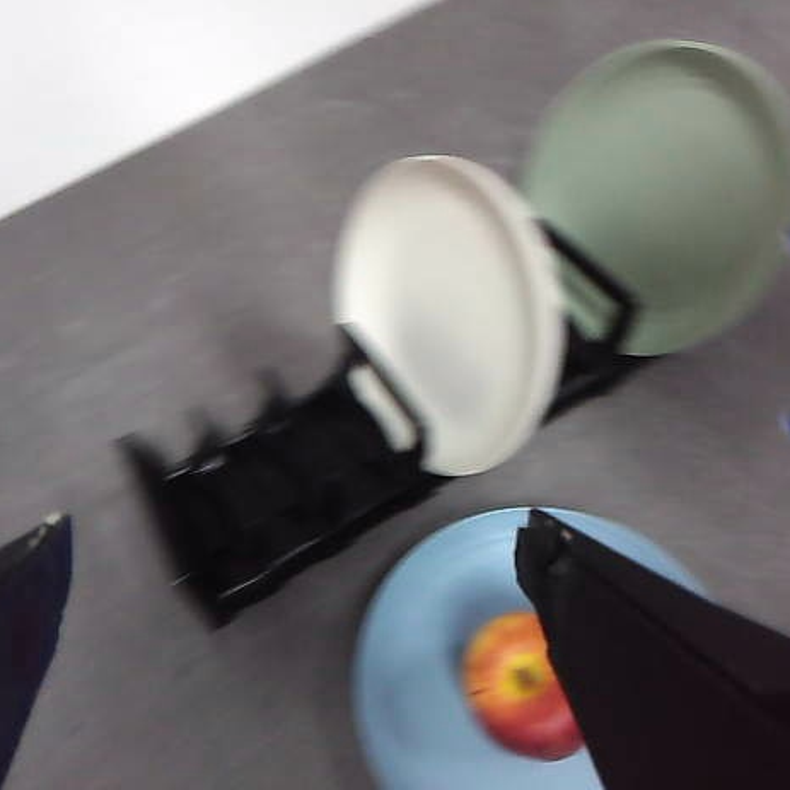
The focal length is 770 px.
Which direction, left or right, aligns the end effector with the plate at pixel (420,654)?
right
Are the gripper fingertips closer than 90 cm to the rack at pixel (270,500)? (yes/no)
yes
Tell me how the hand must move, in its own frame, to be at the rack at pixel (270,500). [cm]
left 1.9 cm, down 19.3 cm, forward 35.8 cm
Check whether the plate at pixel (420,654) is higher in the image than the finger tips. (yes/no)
no
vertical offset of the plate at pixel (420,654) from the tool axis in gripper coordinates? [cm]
down 24.4 cm
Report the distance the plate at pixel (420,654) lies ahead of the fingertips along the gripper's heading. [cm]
about 26.3 cm
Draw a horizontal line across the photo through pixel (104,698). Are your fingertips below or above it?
above
